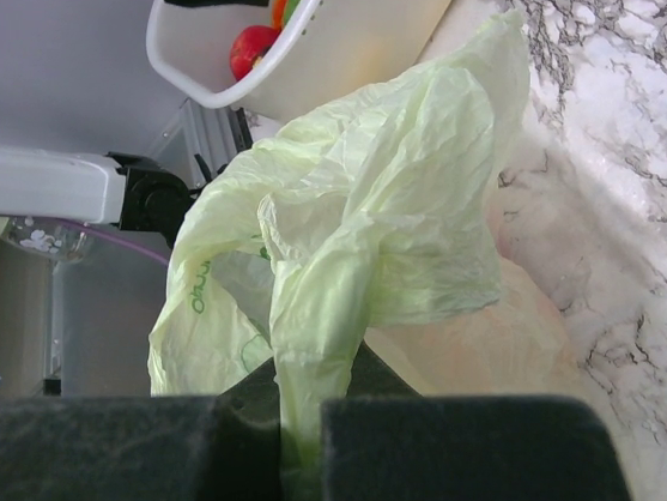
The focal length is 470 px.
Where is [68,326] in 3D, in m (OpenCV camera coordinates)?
(-0.463, 0.133, 0.833)

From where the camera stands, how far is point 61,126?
0.707m

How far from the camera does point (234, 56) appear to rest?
0.520 metres

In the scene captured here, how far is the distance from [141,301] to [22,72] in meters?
0.340

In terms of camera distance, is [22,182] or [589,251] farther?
[22,182]

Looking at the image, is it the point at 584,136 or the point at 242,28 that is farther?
the point at 242,28

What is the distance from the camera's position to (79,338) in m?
0.790

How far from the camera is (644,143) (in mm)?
292

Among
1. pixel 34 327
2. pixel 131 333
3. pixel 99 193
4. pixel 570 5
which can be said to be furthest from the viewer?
pixel 34 327

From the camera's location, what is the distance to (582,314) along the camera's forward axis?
29.3 cm

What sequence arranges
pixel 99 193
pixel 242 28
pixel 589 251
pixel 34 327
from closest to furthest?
pixel 589 251 < pixel 99 193 < pixel 242 28 < pixel 34 327

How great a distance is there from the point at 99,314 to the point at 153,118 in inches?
12.70

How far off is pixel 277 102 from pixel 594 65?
0.237m

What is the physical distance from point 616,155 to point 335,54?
217 mm

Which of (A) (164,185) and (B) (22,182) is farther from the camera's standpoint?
(A) (164,185)

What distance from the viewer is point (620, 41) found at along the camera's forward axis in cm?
31.7

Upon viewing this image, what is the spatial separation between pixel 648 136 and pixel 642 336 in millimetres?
128

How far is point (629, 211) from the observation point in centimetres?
28.9

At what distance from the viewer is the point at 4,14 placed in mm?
572

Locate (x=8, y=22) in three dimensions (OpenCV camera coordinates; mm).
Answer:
(-392, -276, 579)

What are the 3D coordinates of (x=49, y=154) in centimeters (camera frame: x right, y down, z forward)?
(-25.8, -8.8, 43.3)

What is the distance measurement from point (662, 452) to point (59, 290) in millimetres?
963

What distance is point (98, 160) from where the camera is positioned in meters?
0.465
